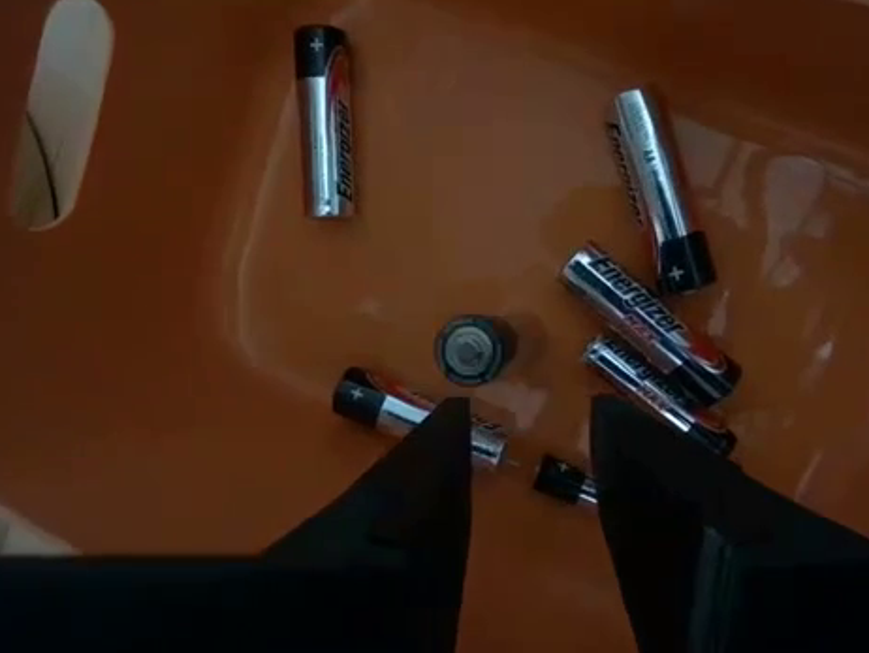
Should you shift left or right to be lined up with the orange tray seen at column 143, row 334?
Left.

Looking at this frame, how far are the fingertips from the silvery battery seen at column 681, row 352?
5.4cm.

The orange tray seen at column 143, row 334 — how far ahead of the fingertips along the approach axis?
4.6cm.

